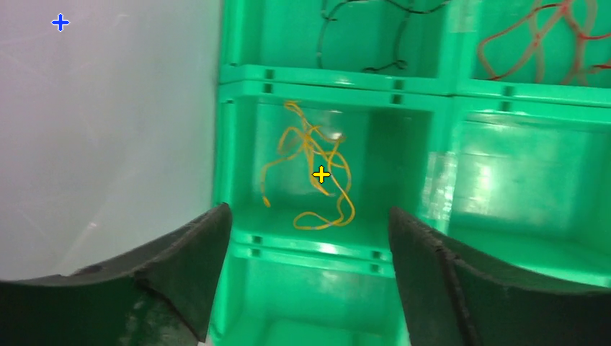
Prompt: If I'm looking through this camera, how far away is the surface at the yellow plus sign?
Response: 301 millimetres

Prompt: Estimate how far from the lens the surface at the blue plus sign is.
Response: 123 millimetres

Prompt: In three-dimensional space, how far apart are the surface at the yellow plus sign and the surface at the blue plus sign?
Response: 218 millimetres

